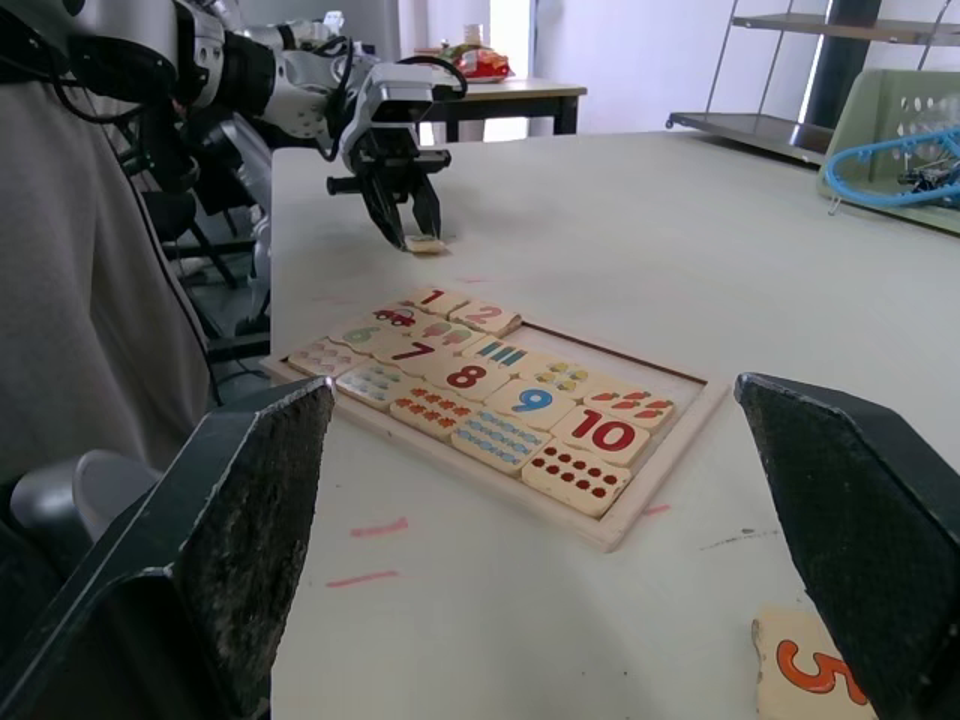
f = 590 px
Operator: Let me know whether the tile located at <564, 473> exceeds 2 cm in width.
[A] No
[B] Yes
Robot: B
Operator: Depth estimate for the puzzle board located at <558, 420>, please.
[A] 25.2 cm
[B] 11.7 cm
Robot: A
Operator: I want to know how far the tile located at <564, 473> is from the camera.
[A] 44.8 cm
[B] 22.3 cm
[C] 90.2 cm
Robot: B
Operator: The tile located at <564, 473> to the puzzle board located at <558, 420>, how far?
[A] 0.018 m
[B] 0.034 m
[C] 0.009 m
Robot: B
